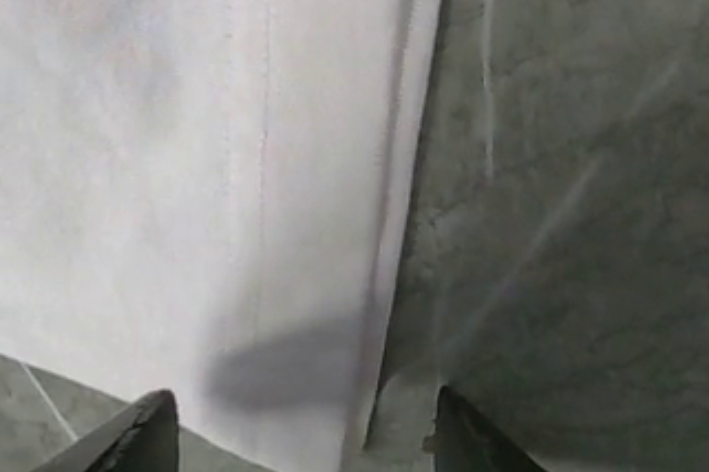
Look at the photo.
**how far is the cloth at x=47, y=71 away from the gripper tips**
Close to 7.1 cm.

